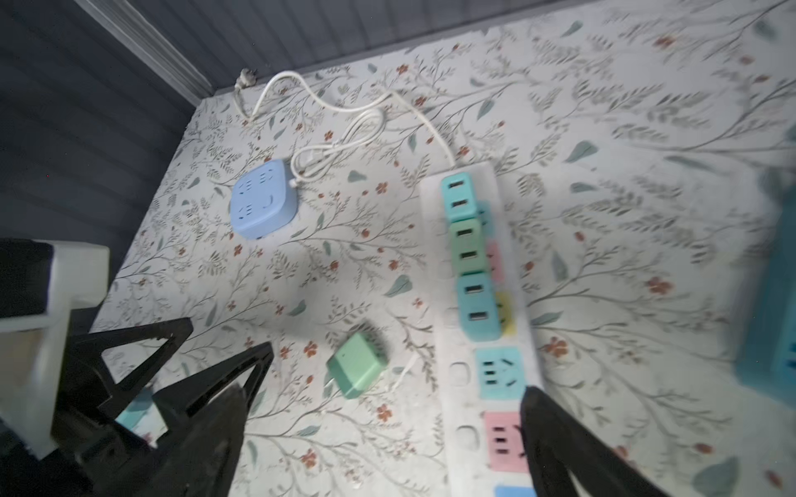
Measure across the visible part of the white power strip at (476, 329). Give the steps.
Real size ~ 7.6 cm
Opposite edges: (434, 334), (529, 324)
Size in pixels = sqrt((529 - 434)**2 + (334 - 324)**2) = 96 px
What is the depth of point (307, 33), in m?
0.50
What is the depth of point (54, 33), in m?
0.46
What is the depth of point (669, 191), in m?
0.24
